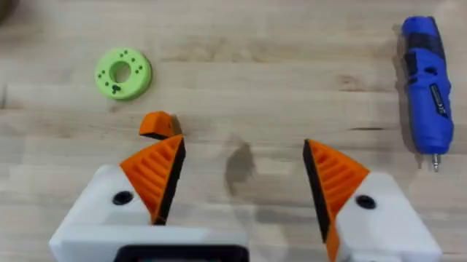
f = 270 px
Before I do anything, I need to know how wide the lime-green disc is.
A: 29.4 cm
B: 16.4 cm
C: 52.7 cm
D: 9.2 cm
D
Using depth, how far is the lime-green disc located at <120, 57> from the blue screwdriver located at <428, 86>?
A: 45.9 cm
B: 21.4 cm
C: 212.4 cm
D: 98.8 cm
A
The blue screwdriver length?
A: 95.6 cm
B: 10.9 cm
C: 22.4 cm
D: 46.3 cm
C
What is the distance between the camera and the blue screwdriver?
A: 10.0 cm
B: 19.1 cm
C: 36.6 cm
C
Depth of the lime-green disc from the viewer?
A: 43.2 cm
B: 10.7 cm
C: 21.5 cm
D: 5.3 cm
A
